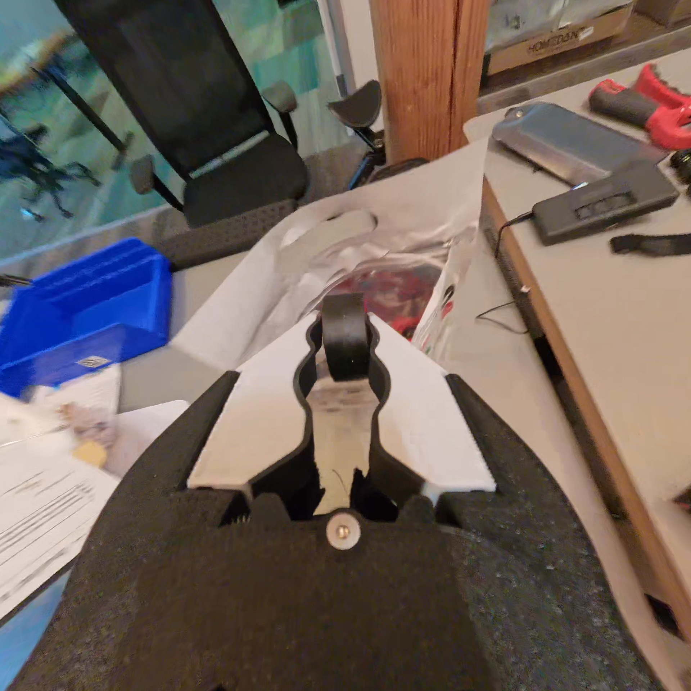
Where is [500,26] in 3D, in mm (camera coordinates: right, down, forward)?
(896, -1852, 1681)

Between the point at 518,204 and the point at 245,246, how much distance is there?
1.630 ft

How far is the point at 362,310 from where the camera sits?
0.122m

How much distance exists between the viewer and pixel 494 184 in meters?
0.439

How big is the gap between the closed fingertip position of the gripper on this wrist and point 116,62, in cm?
151.1

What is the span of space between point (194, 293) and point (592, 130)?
72.2cm

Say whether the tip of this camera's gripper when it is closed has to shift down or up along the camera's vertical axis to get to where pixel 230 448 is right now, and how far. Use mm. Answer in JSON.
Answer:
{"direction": "down", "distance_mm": 40}

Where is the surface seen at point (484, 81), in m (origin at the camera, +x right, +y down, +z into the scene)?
(0.862, -1.643, 1.801)

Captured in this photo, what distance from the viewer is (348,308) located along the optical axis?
0.123 m

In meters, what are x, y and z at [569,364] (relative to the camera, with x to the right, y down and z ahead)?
(0.253, 0.021, 0.326)

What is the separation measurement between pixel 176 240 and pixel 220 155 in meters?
0.888

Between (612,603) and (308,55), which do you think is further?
(308,55)

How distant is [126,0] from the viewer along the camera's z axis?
931 mm

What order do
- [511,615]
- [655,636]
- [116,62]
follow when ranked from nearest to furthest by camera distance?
[511,615] → [655,636] → [116,62]

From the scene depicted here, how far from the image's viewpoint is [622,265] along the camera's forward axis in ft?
1.128

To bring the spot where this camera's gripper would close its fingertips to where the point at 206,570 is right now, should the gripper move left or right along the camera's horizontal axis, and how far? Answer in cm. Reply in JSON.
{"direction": "left", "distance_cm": 2.3}

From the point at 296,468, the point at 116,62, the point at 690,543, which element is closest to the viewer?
the point at 296,468

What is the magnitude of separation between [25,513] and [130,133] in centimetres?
401.9

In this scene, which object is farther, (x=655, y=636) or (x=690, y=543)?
(x=655, y=636)

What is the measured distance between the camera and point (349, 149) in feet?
6.382

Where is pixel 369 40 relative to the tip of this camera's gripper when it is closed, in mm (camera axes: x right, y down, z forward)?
(119, -1530, 1316)

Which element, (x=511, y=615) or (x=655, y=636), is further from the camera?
(x=655, y=636)

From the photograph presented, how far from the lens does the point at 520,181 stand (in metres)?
0.429

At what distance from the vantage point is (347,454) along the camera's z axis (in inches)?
15.65

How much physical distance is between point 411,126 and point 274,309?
2.146 ft

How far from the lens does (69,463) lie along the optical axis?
0.291 metres

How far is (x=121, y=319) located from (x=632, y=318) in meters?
0.856
